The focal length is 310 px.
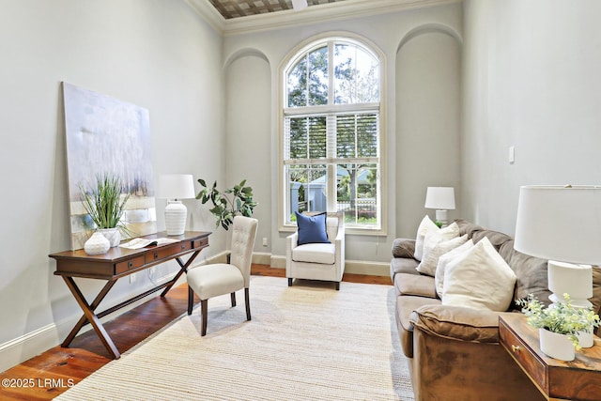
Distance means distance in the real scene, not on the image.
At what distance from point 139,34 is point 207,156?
5.66 feet

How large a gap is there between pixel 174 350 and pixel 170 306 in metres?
0.99

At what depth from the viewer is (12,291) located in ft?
7.04

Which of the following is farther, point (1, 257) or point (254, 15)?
point (254, 15)

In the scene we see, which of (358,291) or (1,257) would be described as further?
(358,291)

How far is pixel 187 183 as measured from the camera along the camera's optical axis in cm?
333

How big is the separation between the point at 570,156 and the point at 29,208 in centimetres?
359

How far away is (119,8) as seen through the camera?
9.95 feet

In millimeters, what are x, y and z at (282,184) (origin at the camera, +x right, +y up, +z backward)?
(-285, 248, -4750)

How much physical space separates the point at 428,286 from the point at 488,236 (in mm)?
598

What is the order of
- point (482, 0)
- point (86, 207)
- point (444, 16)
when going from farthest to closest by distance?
point (444, 16) > point (482, 0) > point (86, 207)

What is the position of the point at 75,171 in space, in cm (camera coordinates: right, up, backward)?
(-187, 24, -254)

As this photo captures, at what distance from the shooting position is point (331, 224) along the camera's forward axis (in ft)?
13.6

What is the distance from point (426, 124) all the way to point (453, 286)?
9.80 feet

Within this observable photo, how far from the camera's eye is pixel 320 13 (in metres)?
4.45

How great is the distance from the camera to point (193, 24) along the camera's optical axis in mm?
4207

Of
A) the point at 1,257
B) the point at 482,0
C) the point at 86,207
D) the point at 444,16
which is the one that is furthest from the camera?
the point at 444,16

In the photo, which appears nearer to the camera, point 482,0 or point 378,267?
point 482,0

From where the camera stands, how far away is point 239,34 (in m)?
4.87

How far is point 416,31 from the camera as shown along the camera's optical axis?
13.9ft

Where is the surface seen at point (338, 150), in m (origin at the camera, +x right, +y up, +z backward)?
(0.57, 0.75, -4.60)

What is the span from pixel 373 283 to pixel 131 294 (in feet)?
9.27

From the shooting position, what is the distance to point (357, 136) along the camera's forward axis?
178 inches
